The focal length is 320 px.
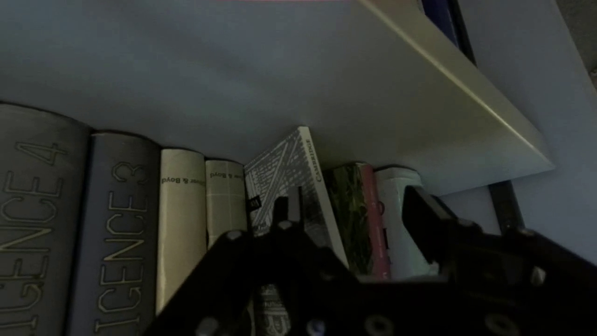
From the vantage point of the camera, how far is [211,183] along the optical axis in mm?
196

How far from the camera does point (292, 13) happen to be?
0.099 m

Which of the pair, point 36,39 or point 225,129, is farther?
point 225,129

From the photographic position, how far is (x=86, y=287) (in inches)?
5.52

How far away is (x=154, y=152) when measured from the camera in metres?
0.177

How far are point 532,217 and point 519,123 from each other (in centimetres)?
9.5

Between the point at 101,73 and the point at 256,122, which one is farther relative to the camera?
the point at 256,122

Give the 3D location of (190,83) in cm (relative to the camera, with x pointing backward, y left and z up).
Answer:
(-13.1, 4.3, 3.5)

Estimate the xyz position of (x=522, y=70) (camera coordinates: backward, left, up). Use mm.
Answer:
(-271, -194, 82)

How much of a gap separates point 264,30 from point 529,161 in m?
0.210

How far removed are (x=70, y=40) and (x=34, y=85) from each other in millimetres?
40

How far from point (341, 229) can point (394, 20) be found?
5.30 inches

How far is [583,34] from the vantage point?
186.6 centimetres

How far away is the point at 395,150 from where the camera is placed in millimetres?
196

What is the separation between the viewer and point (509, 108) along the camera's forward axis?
7.26 inches

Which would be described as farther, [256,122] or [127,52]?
[256,122]

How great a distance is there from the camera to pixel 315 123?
0.541ft
